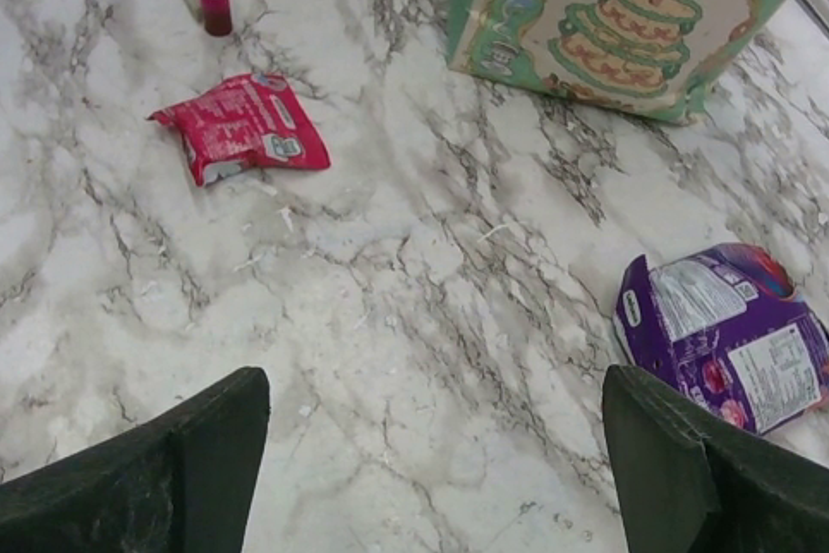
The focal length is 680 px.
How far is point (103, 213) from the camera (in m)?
0.406
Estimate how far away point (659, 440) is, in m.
0.107
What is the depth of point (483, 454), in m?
0.376
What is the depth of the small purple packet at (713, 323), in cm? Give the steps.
True size ~ 11.2 cm
Opposite edges: (672, 263), (780, 422)
Size in the image = sqrt((780 - 672)**2 + (422 - 263)**2) = 192 px
Distance from the camera = focal length * true size / size in the image = 680 * 11.2 / 192 = 39.7 cm
